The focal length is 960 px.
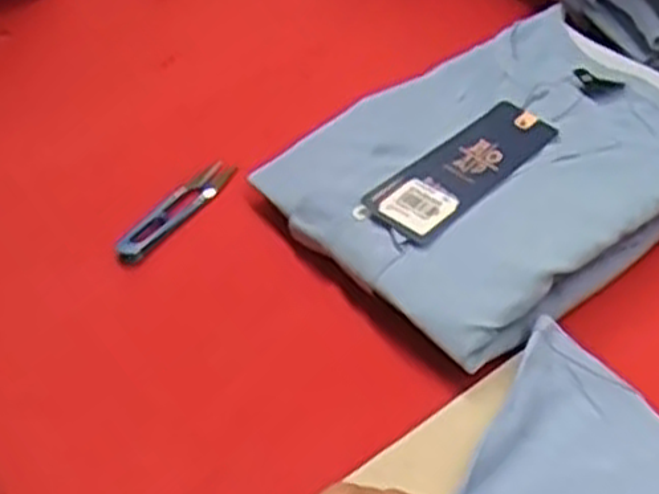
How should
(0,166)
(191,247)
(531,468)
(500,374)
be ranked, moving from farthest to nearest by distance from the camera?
(0,166)
(191,247)
(500,374)
(531,468)

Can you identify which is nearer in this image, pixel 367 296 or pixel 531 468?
pixel 531 468

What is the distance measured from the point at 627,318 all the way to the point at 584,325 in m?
0.026

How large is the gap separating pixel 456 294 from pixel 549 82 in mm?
182

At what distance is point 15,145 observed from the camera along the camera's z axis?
744mm

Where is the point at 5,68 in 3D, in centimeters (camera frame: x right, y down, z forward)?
(-27.0, -14.9, 81.6)

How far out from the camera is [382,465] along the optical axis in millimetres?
474

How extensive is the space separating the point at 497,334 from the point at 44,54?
51.1 centimetres

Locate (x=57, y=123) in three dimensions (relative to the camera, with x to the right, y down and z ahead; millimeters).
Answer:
(-208, -94, 746)

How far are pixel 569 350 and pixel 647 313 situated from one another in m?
0.066

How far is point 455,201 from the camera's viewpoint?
1.775ft

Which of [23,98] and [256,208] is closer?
[256,208]

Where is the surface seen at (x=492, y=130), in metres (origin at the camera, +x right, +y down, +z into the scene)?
(0.098, -0.070, 0.577)

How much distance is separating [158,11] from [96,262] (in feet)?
0.955

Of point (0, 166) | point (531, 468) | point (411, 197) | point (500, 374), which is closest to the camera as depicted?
point (531, 468)

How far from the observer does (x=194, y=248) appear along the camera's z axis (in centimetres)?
61.1

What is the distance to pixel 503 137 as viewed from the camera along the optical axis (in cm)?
57.1

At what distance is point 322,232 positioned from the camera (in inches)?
22.03

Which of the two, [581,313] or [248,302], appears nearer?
[581,313]

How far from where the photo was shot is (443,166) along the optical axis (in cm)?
55.9

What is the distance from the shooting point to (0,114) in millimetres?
780

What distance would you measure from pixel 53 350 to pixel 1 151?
0.201 meters

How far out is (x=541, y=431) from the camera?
0.456 m
